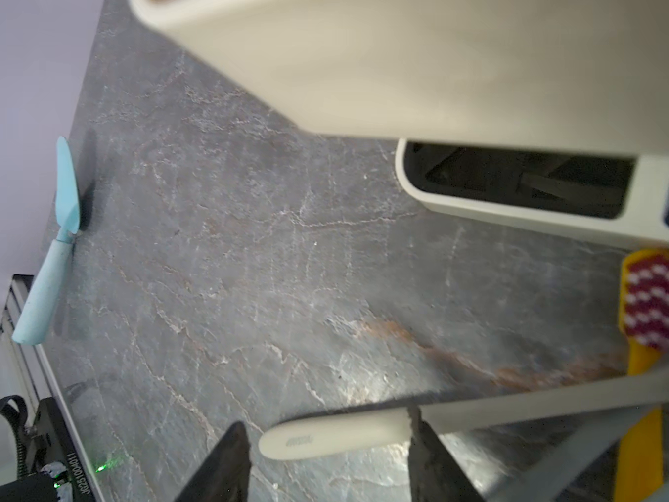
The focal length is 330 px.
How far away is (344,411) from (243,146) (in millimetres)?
151

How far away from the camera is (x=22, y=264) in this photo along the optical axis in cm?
43.7

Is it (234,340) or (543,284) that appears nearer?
(543,284)

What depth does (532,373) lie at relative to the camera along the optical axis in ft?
0.364

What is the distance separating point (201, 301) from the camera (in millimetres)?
213

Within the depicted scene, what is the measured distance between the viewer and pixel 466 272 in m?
0.125

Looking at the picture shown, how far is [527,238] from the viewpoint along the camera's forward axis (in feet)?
0.378

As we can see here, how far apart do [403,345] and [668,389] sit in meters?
0.076

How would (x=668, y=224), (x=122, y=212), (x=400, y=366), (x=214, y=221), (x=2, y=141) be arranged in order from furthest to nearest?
(x=2, y=141)
(x=122, y=212)
(x=214, y=221)
(x=400, y=366)
(x=668, y=224)

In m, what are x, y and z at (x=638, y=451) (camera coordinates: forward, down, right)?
(0.092, 0.051, 0.083)

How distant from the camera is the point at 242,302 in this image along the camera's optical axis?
19.2 centimetres

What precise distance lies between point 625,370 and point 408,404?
6.9 cm

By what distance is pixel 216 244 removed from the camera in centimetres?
21.0

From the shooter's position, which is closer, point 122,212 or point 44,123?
point 122,212

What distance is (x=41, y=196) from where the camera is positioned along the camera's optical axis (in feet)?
1.331

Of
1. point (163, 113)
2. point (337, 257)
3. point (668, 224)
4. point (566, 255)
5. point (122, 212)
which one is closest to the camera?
point (668, 224)

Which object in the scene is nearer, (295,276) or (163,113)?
(295,276)

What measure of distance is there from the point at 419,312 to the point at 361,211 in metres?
0.049

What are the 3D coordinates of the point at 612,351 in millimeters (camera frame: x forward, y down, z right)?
(101, 28, 83)

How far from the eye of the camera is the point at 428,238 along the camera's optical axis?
0.441 ft

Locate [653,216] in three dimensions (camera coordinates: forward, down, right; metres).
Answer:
(0.085, -0.008, 0.080)

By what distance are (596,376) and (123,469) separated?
1.010ft

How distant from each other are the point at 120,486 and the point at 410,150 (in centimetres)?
30.8
